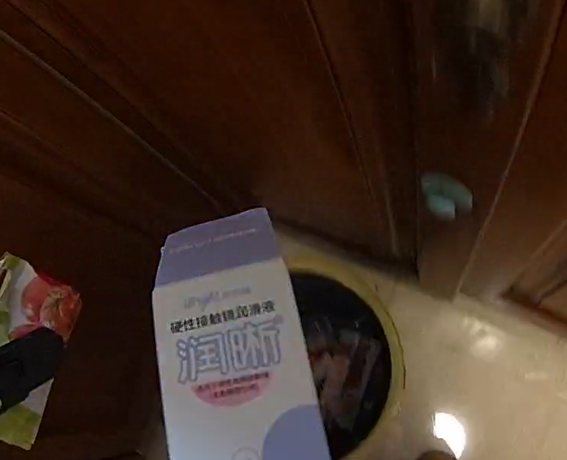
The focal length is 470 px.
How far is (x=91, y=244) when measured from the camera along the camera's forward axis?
18.72 inches

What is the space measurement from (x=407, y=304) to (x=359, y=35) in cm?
51.7

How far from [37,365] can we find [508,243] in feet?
1.133

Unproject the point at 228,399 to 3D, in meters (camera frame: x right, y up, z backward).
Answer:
(-0.012, -0.036, -0.095)

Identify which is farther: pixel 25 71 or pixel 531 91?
pixel 25 71

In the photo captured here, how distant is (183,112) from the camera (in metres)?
0.377

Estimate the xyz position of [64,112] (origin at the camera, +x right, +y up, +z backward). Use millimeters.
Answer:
(-195, 118, -387)

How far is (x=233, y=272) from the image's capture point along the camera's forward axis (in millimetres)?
113

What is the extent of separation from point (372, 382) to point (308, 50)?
48.2cm

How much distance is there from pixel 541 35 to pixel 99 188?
43.2cm

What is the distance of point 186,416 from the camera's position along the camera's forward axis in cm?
9.4

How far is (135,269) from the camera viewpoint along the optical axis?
561 mm

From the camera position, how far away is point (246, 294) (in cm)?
10.9

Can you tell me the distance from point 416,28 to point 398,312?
0.534 meters

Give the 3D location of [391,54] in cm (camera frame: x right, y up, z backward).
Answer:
(4.6, 8.0, -19.1)

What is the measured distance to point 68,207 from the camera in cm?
42.9

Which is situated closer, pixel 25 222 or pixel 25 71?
pixel 25 71

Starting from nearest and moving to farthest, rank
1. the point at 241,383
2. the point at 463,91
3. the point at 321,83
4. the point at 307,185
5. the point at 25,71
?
the point at 241,383
the point at 463,91
the point at 321,83
the point at 25,71
the point at 307,185

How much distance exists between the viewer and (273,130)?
34.5cm

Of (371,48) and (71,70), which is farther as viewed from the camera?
(71,70)

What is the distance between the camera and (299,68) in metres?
0.242

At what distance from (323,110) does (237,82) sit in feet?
0.188

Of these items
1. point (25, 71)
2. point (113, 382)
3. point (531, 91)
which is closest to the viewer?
point (531, 91)
